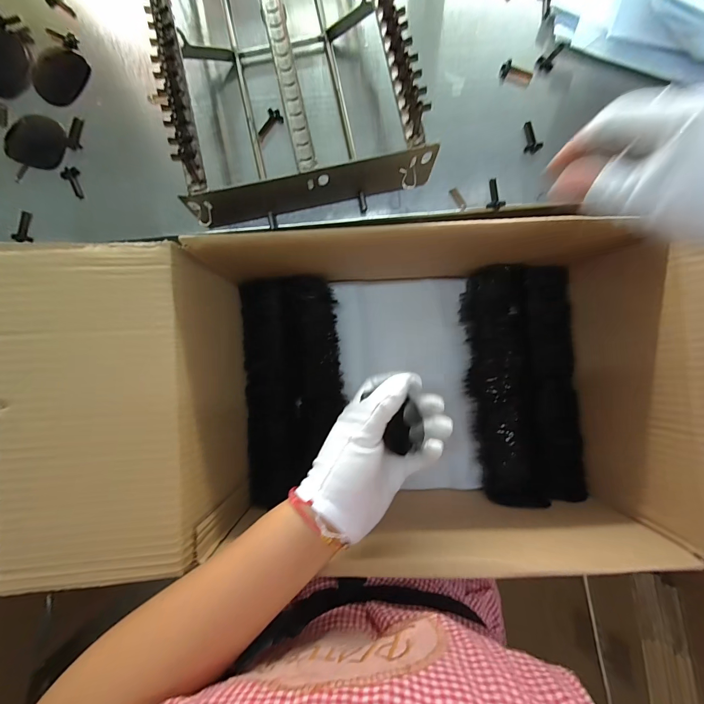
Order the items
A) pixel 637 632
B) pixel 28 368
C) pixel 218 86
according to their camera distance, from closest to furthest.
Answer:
1. pixel 28 368
2. pixel 218 86
3. pixel 637 632

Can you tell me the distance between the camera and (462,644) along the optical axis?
0.684 ft

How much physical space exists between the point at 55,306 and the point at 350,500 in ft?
0.936

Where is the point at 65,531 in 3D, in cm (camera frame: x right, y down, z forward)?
(-25.2, 15.8, 30.6)

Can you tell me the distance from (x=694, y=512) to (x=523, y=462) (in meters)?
0.143

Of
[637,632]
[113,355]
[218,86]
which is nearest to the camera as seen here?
[113,355]

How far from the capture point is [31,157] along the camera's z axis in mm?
331

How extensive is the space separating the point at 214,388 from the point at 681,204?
1.197ft

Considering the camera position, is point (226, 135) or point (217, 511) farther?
point (226, 135)

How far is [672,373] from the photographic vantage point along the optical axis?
0.961 feet

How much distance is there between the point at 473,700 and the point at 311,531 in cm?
11.8

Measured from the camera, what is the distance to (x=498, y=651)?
20.4cm

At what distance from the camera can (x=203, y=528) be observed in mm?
299

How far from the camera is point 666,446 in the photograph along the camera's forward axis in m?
0.303

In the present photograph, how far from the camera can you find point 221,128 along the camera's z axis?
38.3 centimetres

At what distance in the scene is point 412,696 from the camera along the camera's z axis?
0.555 feet

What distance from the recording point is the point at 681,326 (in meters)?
0.283

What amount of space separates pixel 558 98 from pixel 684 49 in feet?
0.360

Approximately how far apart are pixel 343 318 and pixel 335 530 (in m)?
0.272

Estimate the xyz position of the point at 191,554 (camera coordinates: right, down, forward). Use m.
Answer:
(-0.131, 0.165, 0.284)

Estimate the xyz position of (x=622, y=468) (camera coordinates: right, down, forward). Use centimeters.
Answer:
(27.2, 11.7, 35.0)

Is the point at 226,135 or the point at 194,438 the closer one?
the point at 194,438

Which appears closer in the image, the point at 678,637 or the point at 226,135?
the point at 226,135
